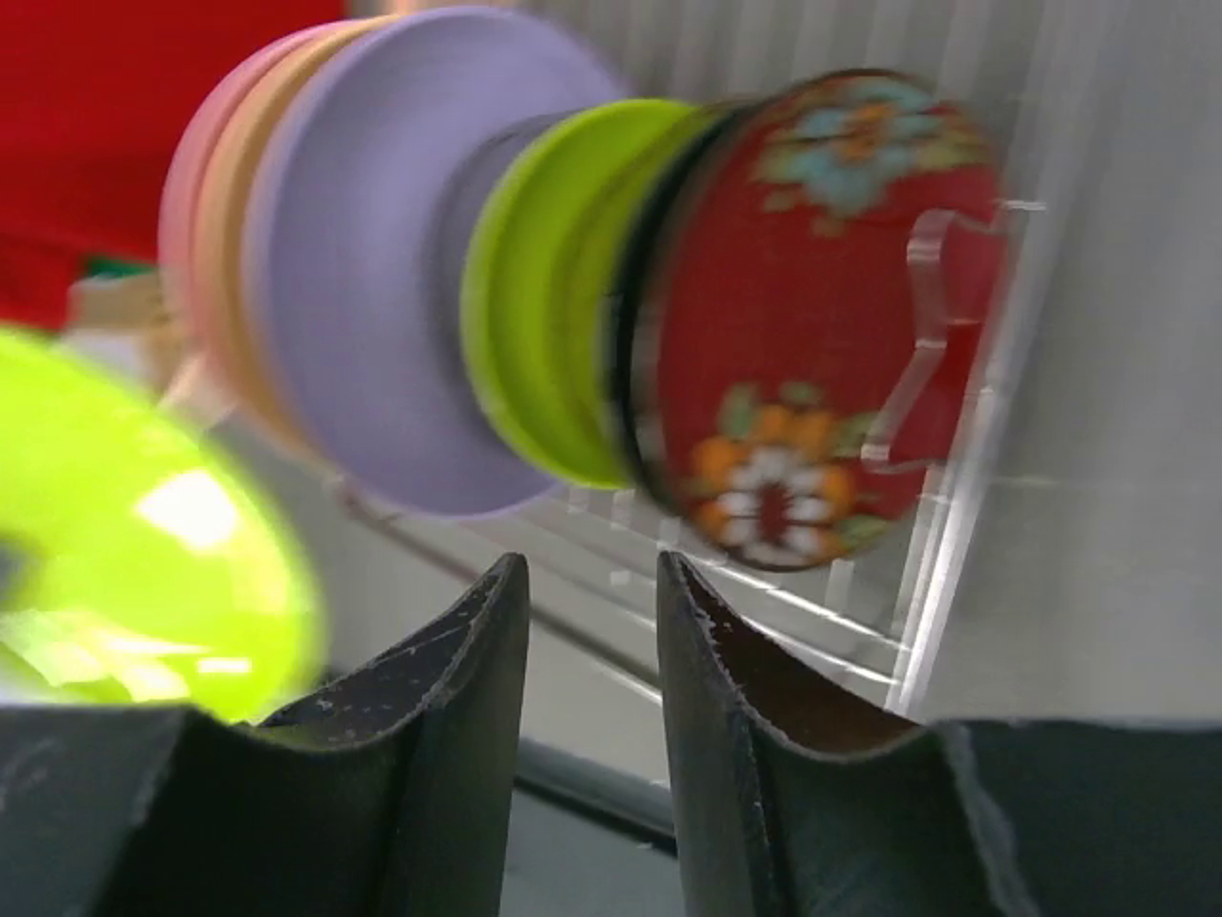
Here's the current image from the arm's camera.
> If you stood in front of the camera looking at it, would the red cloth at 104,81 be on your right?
yes
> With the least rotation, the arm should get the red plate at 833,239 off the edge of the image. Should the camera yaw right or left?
left
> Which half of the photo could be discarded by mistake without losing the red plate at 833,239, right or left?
left
